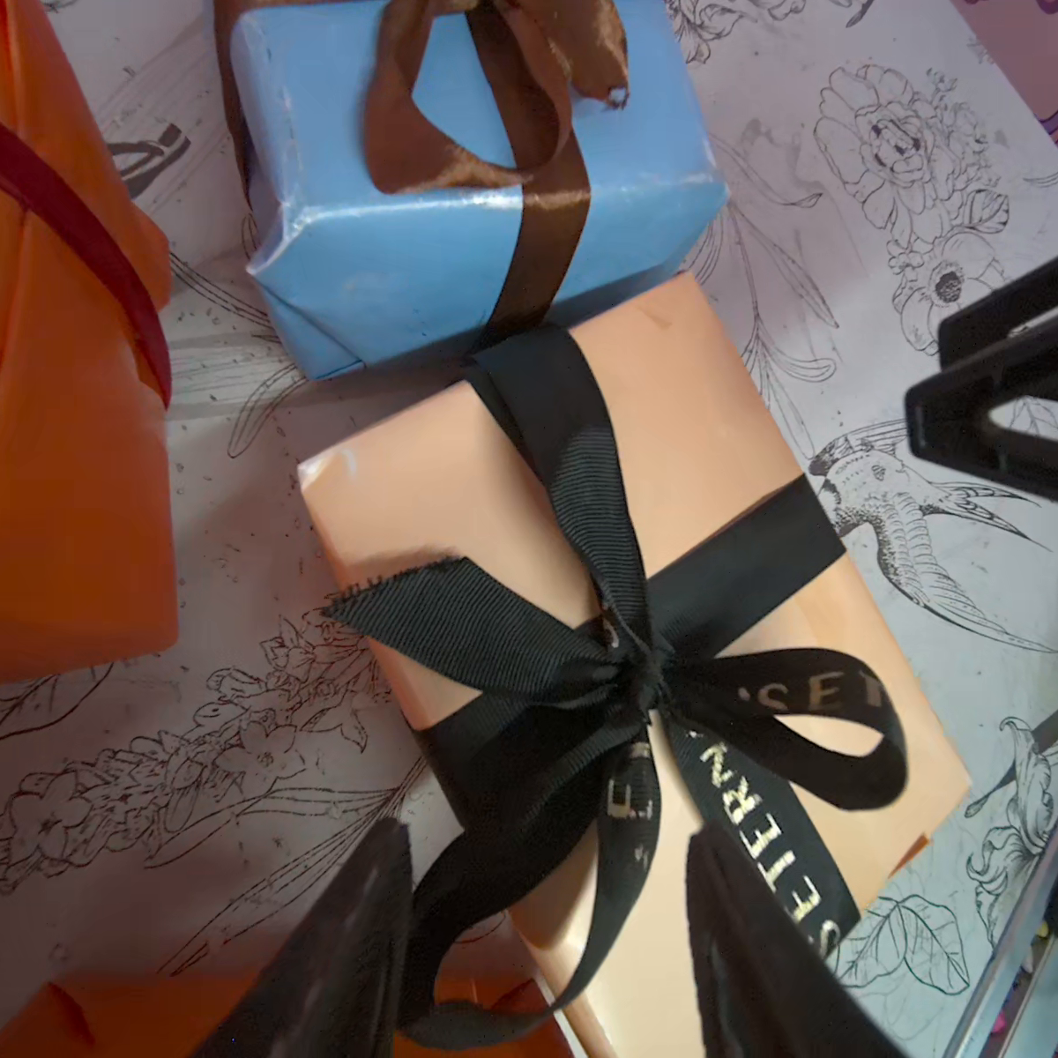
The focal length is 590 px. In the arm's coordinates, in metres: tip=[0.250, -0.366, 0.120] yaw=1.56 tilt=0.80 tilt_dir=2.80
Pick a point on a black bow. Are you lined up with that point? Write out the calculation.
Black bow: pixel (637, 677)
Where the gripper would land, going straight down: (499, 816)
Gap right in the image ≈ 0.030 m
Gap up in the image ≈ 0.027 m
Image right, in the arm's axes = (cos(yaw), sin(yaw)) = (cos(1.56), sin(1.56)) = (0.011, 1.000)
Image up, in the arm's axes = (-sin(yaw), cos(yaw)) = (-1.000, 0.011)
Move = gap right × image right + gap up × image up = 0.030 × (0.011, 1.000) + 0.027 × (-1.000, 0.011) = (-0.027, 0.030) m
Target = tip + move = (0.250, -0.366) + (-0.027, 0.030) = (0.223, -0.336) m
Distance to move = √((-0.027)² + 0.030²) = 0.040 m
Lined up (within 0.02 m)? 0.040 ≥ 0.02, so no
